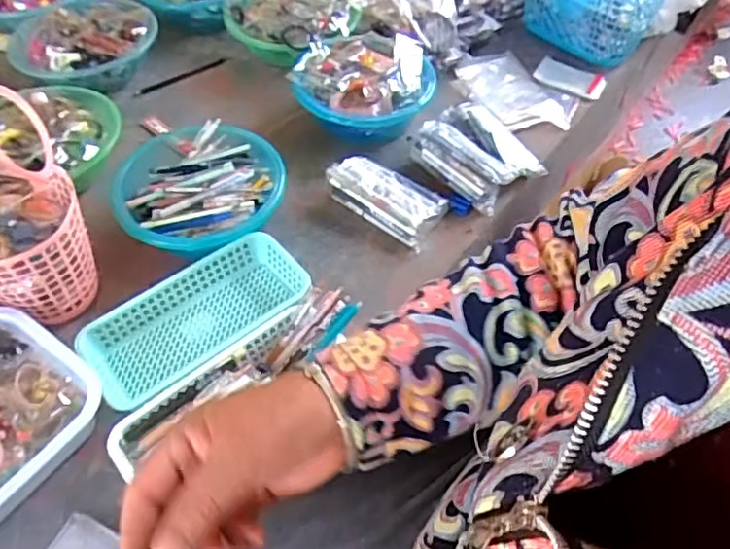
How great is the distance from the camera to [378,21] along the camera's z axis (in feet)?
3.717

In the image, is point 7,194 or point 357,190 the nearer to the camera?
point 7,194

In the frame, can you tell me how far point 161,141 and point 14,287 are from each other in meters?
0.347

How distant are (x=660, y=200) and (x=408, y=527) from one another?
0.838ft

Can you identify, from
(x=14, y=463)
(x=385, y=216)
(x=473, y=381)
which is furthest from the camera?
(x=385, y=216)

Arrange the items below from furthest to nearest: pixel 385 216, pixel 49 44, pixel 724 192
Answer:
1. pixel 49 44
2. pixel 385 216
3. pixel 724 192

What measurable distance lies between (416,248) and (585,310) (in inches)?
23.85

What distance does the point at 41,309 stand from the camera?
763mm

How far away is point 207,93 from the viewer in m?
1.110

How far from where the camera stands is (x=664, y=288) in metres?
0.165

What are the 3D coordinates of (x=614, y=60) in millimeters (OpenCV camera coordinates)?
(461, -393, 1125)

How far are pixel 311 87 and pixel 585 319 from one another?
80.6 centimetres

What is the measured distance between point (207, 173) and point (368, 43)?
1.199ft

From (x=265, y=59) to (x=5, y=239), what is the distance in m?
0.596

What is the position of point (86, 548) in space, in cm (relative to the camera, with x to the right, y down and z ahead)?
(-28.0, 27.6, 64.4)

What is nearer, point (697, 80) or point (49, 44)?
point (49, 44)

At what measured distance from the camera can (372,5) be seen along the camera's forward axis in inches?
45.24

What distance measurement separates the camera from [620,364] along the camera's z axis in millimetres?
168

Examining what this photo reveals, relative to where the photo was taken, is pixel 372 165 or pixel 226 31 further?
pixel 226 31

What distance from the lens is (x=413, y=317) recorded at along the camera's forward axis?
13.93 inches

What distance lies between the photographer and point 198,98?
43.51 inches

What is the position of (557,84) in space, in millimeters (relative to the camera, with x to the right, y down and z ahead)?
(352, -347, 1118)

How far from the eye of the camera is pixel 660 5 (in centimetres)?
109.6
